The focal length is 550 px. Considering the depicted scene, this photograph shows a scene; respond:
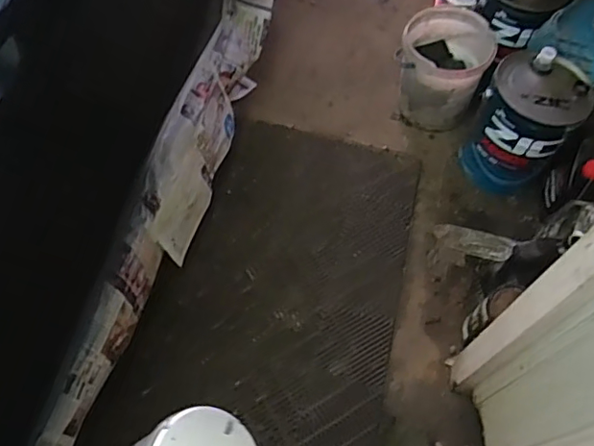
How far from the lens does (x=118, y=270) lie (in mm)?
1252

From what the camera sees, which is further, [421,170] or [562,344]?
[421,170]

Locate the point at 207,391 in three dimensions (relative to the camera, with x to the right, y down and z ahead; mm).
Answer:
(-235, 443, 1448)

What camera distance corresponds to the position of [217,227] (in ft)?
5.572

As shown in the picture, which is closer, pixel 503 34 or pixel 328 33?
pixel 503 34

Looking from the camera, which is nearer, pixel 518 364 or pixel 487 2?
pixel 518 364

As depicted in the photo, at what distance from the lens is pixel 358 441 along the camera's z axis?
1.404 meters

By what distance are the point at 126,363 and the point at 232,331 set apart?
292 mm

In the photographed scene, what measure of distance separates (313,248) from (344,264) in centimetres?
10.8

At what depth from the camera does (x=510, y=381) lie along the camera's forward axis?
3.902 feet

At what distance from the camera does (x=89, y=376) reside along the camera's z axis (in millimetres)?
1207

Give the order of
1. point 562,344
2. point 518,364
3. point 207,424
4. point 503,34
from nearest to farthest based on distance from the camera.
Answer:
point 207,424 < point 562,344 < point 518,364 < point 503,34

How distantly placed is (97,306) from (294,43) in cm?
130.6

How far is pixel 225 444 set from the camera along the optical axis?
0.360m

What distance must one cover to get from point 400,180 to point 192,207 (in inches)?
26.64

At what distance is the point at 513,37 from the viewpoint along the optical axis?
70.10 inches

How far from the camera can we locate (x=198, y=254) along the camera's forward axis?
1.644 metres

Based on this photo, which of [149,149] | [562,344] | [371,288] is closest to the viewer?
[562,344]

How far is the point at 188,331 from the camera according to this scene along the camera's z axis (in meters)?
1.527

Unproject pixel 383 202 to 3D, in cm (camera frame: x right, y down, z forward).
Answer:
(27.2, -6.5, 172.6)

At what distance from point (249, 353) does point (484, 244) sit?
78.8 centimetres

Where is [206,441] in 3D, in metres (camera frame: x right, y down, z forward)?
(-0.058, 0.141, 0.354)

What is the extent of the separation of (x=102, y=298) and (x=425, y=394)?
877mm
